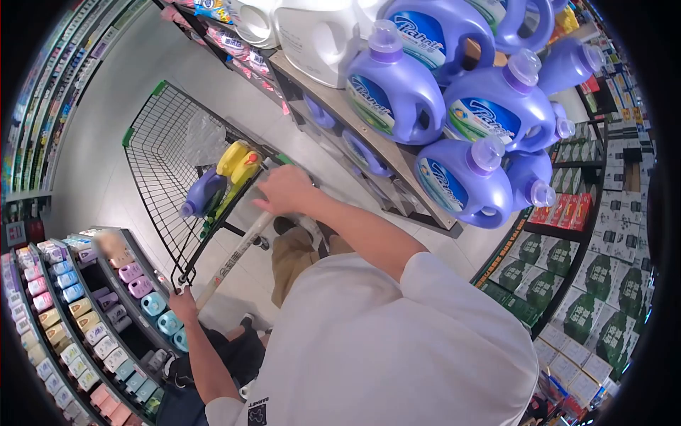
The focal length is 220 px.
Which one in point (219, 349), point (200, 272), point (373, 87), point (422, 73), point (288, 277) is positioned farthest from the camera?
point (200, 272)

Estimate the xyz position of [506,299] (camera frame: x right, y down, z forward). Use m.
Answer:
(1.153, 0.536, 1.016)

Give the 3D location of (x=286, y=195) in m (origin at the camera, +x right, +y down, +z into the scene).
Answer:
(-0.089, -0.044, 0.419)

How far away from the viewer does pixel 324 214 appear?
403 mm

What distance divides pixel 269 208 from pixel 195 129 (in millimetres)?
794

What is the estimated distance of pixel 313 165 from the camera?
1.383 m

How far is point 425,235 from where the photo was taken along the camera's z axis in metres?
1.435

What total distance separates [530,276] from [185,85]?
3.088 meters

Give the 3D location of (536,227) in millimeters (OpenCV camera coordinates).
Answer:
(1723, 75, 1220)

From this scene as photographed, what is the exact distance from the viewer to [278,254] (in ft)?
2.436

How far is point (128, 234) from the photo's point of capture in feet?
4.833

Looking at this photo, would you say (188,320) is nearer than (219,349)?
Yes

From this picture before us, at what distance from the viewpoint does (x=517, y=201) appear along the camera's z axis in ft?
1.109

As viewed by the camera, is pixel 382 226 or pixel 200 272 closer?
pixel 382 226

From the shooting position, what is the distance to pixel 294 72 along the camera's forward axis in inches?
19.75

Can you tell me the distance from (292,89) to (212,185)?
1.695 ft

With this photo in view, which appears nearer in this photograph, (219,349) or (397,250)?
(397,250)

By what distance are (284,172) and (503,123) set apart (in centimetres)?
44.0

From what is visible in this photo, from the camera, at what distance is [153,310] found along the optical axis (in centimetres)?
120.9

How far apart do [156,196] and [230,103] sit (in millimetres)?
1324

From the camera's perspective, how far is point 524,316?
0.790 metres

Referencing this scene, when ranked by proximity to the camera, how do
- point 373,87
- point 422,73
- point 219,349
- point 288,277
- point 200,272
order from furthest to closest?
point 200,272, point 219,349, point 288,277, point 373,87, point 422,73

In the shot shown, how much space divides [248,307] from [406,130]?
5.161 feet
